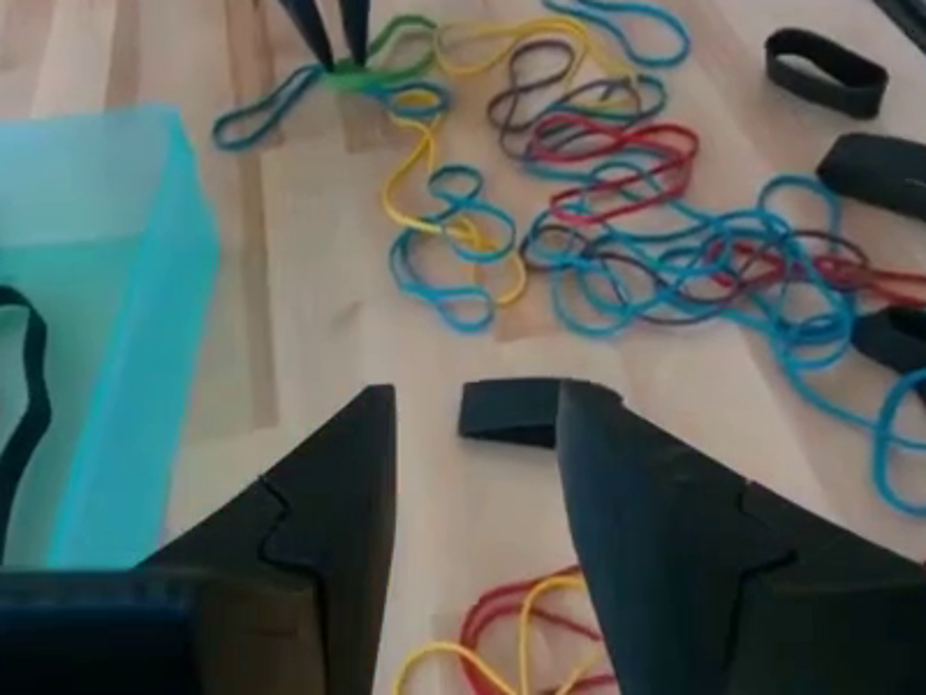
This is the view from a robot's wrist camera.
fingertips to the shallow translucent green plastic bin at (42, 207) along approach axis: 0.243 m
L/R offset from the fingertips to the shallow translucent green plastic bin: 0.183 m left
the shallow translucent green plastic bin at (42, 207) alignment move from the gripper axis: 0.183 m left; 0.028 m down
